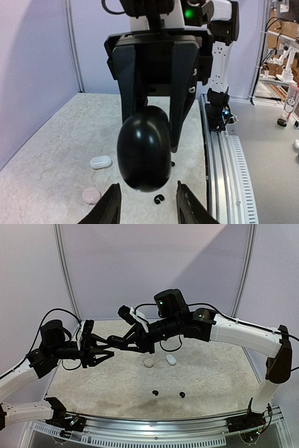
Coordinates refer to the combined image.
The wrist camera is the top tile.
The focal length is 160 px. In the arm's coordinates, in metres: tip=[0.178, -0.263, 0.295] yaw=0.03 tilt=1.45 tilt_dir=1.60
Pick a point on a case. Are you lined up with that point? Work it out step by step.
Case: pixel (143, 148)
Going straight down, the gripper lands at: (148, 192)
Offset right in the picture ≈ -0.001 m
Offset up in the picture ≈ -0.008 m (measured in the arm's xy plane; from this camera angle, the point appears above the landing spot)
Picture right, in the arm's axes = (cos(yaw), sin(yaw)) = (cos(0.03), sin(0.03)) = (1.000, 0.030)
Picture up, in the arm's axes = (-sin(yaw), cos(yaw)) = (-0.030, 1.000)
Move = offset right * picture right + offset up * picture up = -0.001 * (1.000, 0.030) + (-0.008) * (-0.030, 1.000) = (-0.001, -0.008) m
Goal = tip + move = (0.178, -0.263) + (-0.001, -0.008) = (0.177, -0.271) m
Distance to move = sqrt((-0.001)^2 + (-0.008)^2) = 0.008 m
Lined up (within 0.02 m)? 0.008 < 0.02, so yes
